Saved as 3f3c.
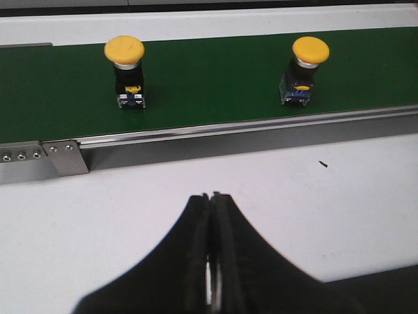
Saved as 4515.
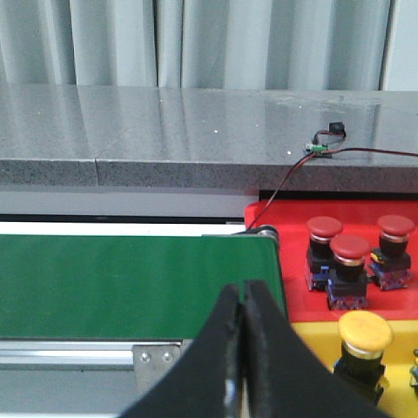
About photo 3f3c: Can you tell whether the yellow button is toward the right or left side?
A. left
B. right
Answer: A. left
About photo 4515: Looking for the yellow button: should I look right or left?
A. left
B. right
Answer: B. right
